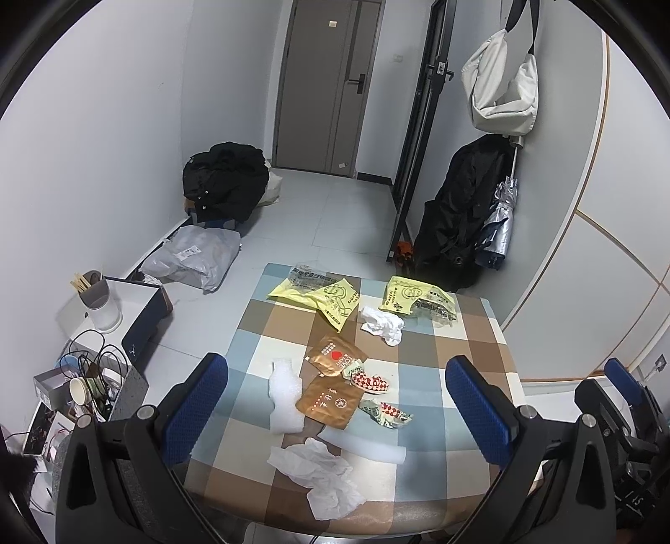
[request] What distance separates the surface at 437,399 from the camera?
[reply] 30.0cm
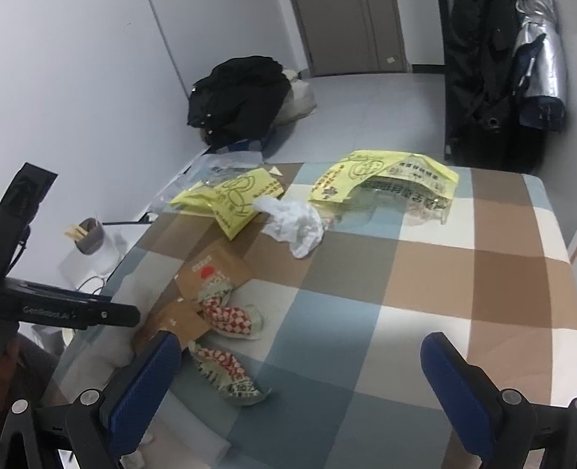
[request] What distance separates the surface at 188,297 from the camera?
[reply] 24.3cm
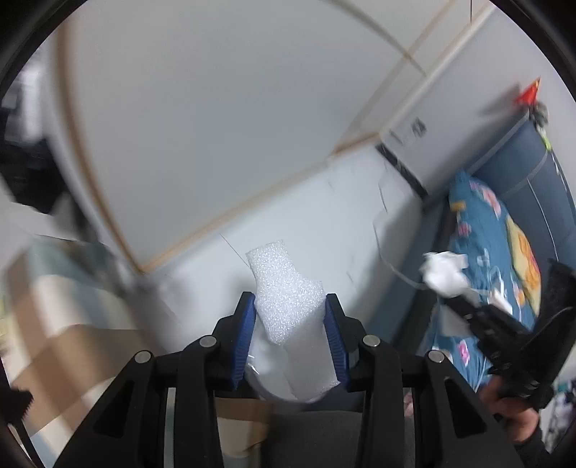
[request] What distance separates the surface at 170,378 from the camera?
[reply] 6.2cm
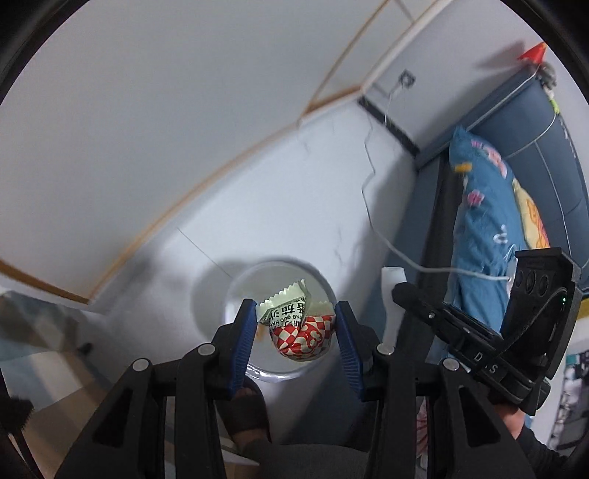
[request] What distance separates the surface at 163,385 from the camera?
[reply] 6.0cm
